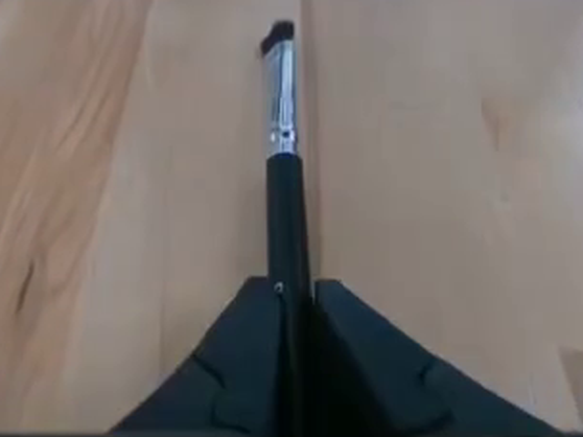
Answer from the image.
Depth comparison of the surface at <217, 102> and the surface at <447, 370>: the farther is the surface at <217, 102>.
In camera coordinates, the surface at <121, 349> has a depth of 110mm.
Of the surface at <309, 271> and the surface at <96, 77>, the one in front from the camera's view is the surface at <309, 271>.
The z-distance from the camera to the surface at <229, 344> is 79mm.
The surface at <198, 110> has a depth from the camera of 151mm.
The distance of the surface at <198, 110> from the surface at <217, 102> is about 6mm.
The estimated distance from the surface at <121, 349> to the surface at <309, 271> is 39mm.
